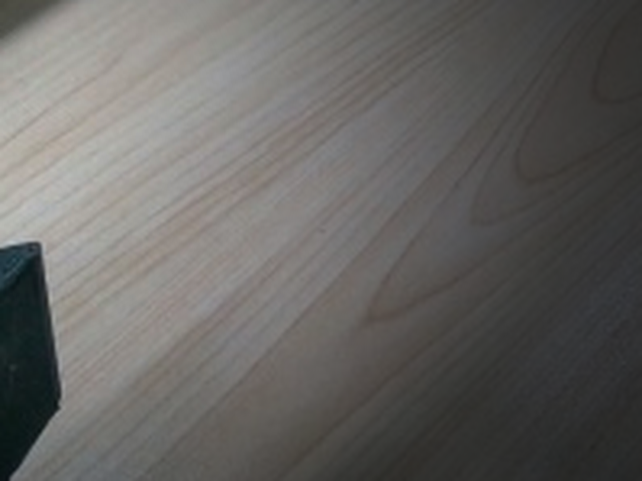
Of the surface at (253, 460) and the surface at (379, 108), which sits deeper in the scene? The surface at (379, 108).
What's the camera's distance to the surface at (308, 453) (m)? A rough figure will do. 0.19 m.
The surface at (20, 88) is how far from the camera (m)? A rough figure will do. 0.31 m.
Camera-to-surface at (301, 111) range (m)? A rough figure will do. 0.27 m.
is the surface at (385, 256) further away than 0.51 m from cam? No.
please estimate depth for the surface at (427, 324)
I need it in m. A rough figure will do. 0.20 m.
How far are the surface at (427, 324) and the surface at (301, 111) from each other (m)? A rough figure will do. 0.11 m.
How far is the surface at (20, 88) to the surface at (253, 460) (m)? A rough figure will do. 0.21 m.
